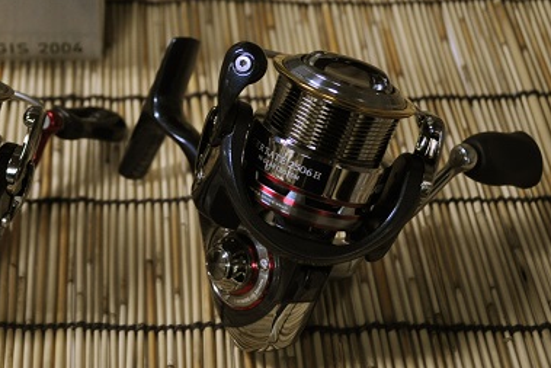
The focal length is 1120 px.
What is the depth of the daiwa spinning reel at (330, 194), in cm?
40.5
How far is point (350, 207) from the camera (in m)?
0.350
